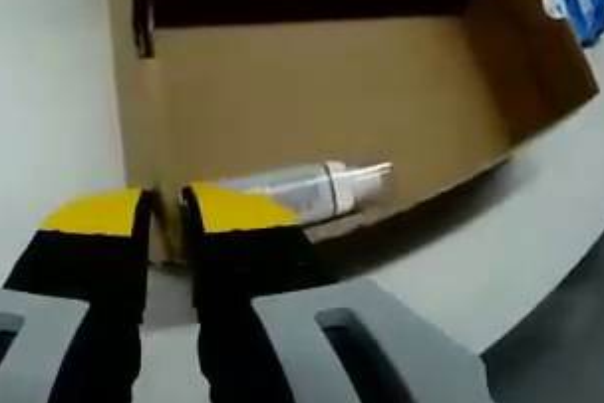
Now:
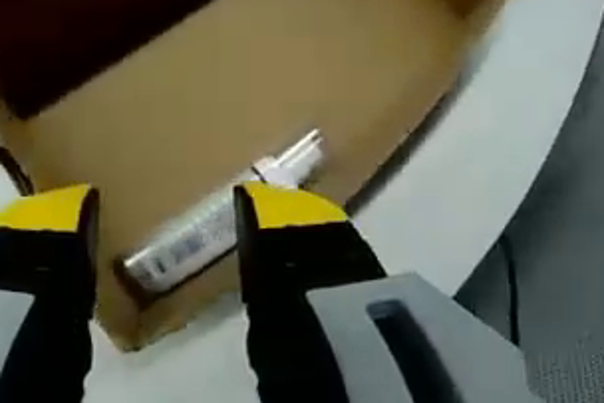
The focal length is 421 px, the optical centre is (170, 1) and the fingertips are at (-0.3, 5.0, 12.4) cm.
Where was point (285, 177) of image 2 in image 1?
[346, 190]
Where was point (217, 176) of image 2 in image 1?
[290, 158]
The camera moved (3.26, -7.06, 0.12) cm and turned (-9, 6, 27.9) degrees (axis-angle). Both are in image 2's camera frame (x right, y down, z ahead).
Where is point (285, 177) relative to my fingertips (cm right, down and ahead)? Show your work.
Match in image 1: (346, 190)
Lens distortion: significant, but it mostly cancels in the depth
With the camera's turn undone = (346, 190) rotated by (9, -6, -27.9) degrees = (338, 28)
Disparity in y = 28 - 177 = -149 px
Pixels from centre = 28 - 1 = 27 px
Depth = (focal length * move down - pixels from centre * move ahead) / disparity = (421 * (-7.06) - 27 * 0.12) / (-149) = (-2972.26 - 3.24) / (-149) = -2975.5 / (-149) = 20.0 cm
Right of the camera ~ 6.0 cm
Down from the camera ~ 9.1 cm
Offset = (right, down, depth) - fingertips = (6.0, 9.1, 20.0) - (-0.3, 5.0, 12.4) = (6.3, 4.1, 7.6) cm
Between the fingers? no
